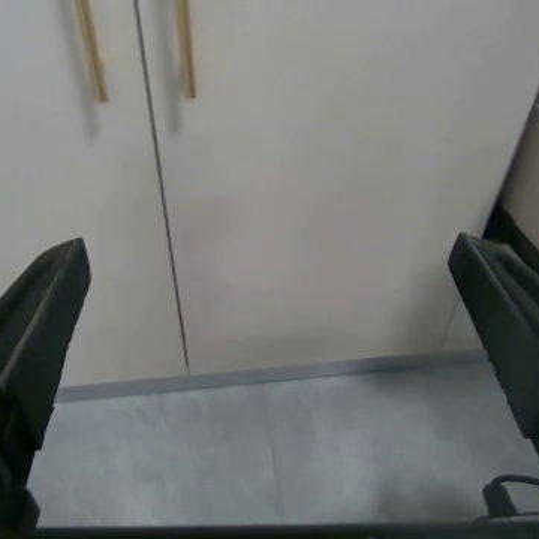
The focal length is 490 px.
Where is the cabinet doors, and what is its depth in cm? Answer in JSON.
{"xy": [327, 180], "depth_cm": 54.5}
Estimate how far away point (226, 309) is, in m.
0.663
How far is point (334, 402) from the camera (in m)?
0.853
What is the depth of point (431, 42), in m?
0.458
